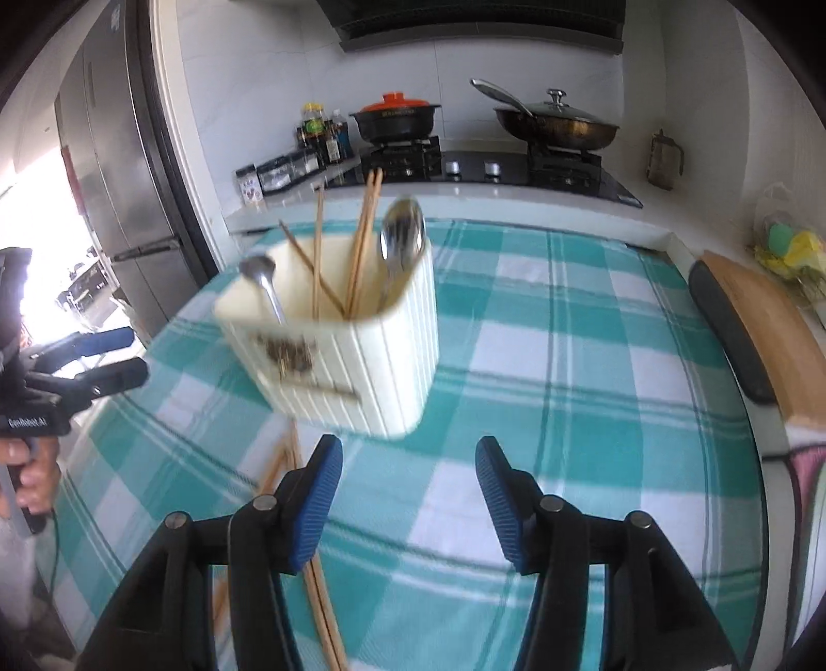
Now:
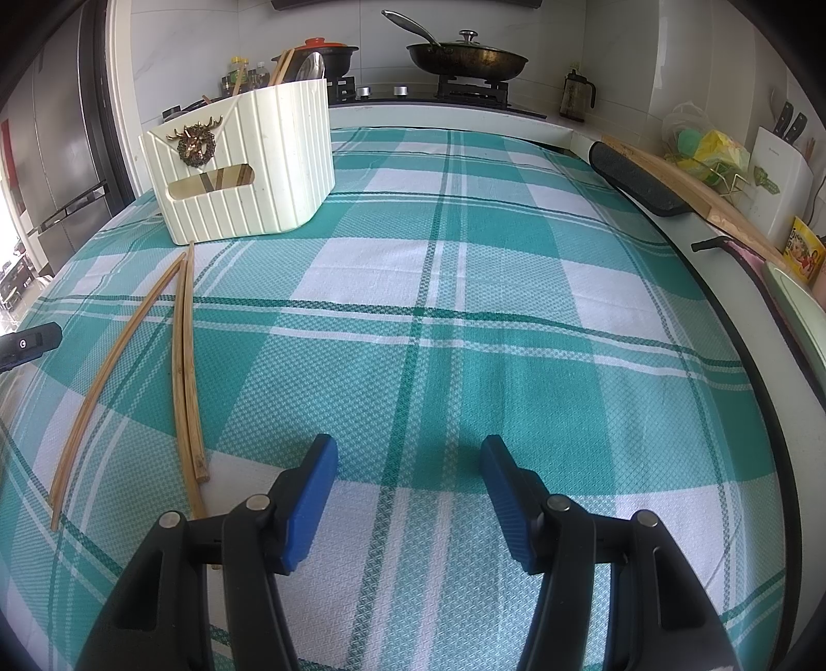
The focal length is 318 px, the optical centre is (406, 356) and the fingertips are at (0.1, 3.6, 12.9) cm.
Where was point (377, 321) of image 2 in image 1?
[479, 580]
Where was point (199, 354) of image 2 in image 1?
[330, 585]
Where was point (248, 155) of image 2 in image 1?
[352, 380]
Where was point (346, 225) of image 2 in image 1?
[454, 441]
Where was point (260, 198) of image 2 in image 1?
[368, 413]
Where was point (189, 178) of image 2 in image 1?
[285, 380]
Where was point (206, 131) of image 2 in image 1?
[300, 353]
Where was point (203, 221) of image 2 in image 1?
[303, 407]
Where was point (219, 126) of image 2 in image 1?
[315, 349]
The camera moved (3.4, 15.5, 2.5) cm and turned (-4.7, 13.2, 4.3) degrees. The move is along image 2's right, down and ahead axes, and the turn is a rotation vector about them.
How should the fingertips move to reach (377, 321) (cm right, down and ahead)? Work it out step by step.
Match in image 1: (479, 580)
Lens distortion: too large to triangulate
Estimated depth ≈ 17.1 cm
Right of the camera = (x - centre x) × depth / focal length = (377 - 406) × 17.1 / 318 = -1.6 cm
Down from the camera = (y - centre y) × depth / focal length = (321 - 356) × 17.1 / 318 = -1.9 cm
Offset = (right, down, depth) - fingertips = (-1.6, -1.9, 17.1) - (0.1, 3.6, 12.9) = (-1.7, -5.5, 4.2) cm
Is that point where the fingertips would close? no
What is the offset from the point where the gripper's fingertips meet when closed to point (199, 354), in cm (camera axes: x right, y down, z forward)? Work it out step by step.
Match in image 1: (330, 585)
Lens distortion: too large to triangulate
Estimated depth ≈ 15.5 cm
Right of the camera ≈ -12.0 cm
Down from the camera ≈ -0.1 cm
Offset = (right, down, depth) - fingertips = (-12.0, -0.1, 15.5) - (0.1, 3.6, 12.9) = (-12.1, -3.7, 2.6) cm
Is that point where the fingertips would close? no
